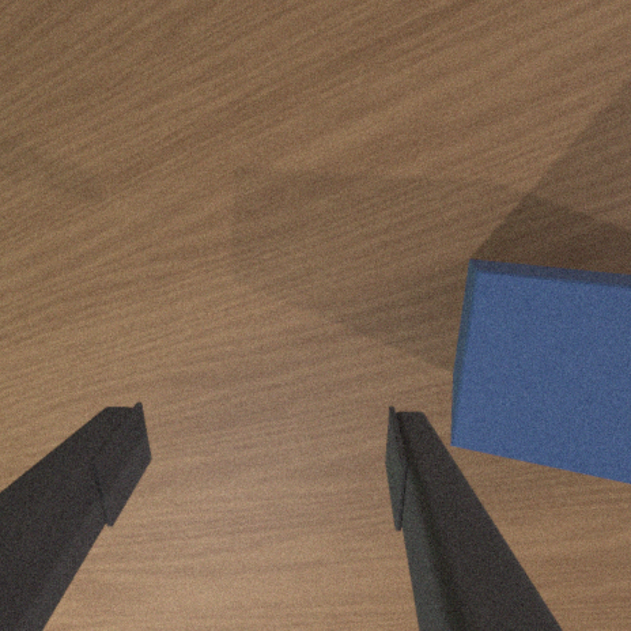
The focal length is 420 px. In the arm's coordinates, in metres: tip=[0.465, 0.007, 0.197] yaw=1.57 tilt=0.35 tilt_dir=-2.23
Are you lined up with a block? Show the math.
Block: pixel (618, 378)
Where the gripper would land: (376, 322)
Gap right in the picture ≈ 0.083 m
Gap up in the picture ≈ 0.005 m (measured parallel to the ground, though from here the point appears below the landing spot)
Picture right, in the arm's axes = (cos(yaw), sin(yaw)) = (cos(1.57), sin(1.57)) = (0.001, 1.000)
Picture up, in the arm's axes = (-sin(yaw), cos(yaw)) = (-1.000, 0.001)
Move = gap right × picture right + gap up × picture up = 0.083 × (0.001, 1.000) + 0.005 × (-1.000, 0.001) = (-0.005, 0.083) m
Goal = tip + move = (0.465, 0.007) + (-0.005, 0.083) = (0.460, 0.090) m
Length of the move = √((-0.005)² + 0.083²) = 0.083 m
Lined up (within 0.02 m)? 0.083 ≥ 0.02, so no
